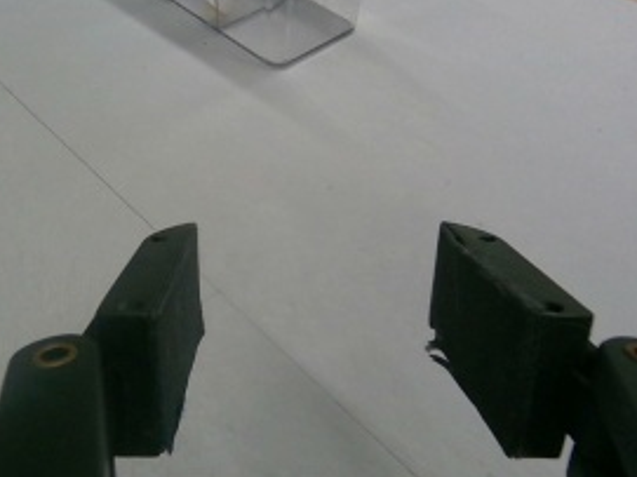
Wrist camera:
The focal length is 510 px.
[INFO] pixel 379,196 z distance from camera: 0.20 m
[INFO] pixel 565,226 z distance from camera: 0.20 m
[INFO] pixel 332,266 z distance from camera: 0.17 m
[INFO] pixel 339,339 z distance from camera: 0.16 m
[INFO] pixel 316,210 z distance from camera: 0.19 m
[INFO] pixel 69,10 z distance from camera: 0.25 m
